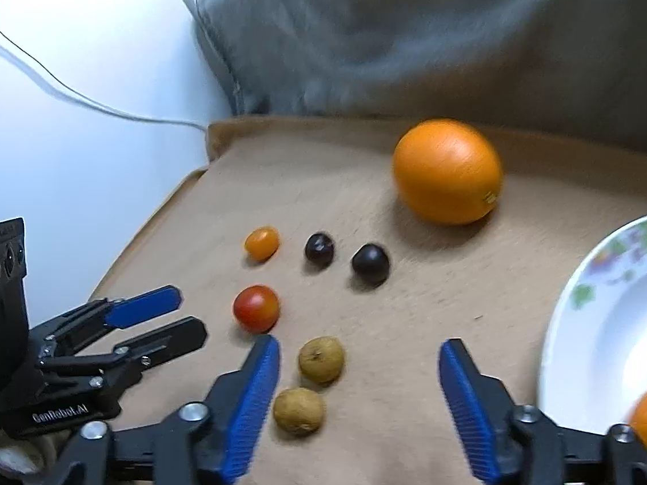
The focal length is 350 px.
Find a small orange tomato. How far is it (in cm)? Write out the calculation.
Position in the image: (256, 308)
Opposite edges: (241, 325), (274, 291)
Span in pixels = √((274 - 241)² + (325 - 291)²) = 47 px
Actual span ≈ 3.2 cm
Distance = focal length × actual span / span in pixels = 350 × 3.2 / 47 = 23.8 cm
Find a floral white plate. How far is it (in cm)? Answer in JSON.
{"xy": [621, 328], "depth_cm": 13.5}
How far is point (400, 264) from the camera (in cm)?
22.6
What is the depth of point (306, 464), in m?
0.166
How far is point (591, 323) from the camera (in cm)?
13.6
